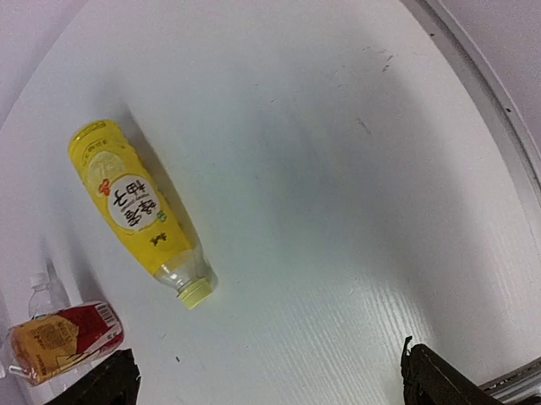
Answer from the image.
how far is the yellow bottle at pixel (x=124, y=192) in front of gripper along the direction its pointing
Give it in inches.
about 7.2 inches
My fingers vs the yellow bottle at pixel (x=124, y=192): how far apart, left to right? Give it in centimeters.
13.0 centimeters to the left
